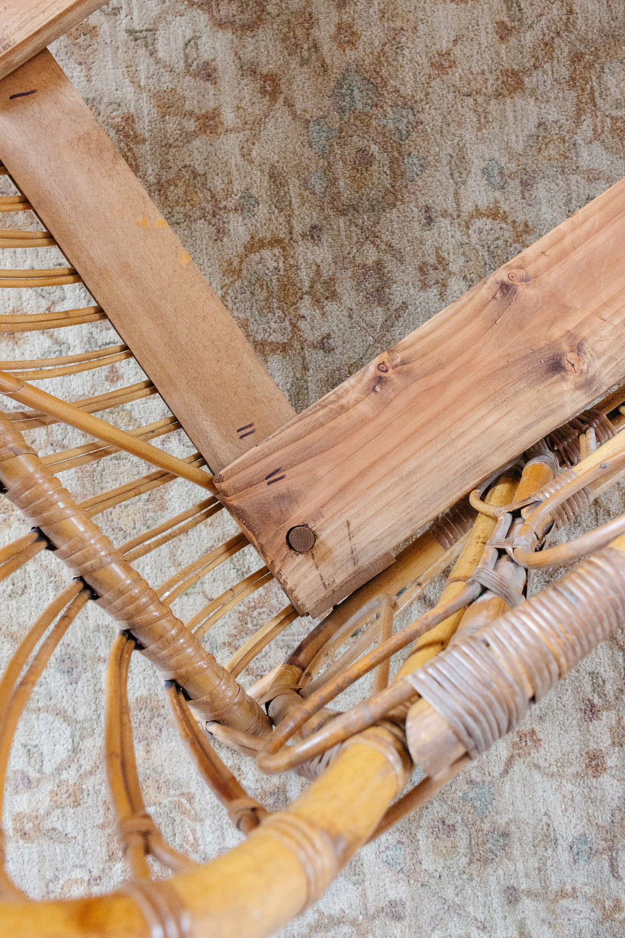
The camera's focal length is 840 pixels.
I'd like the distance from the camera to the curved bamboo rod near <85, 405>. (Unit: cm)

Approx. 51 cm

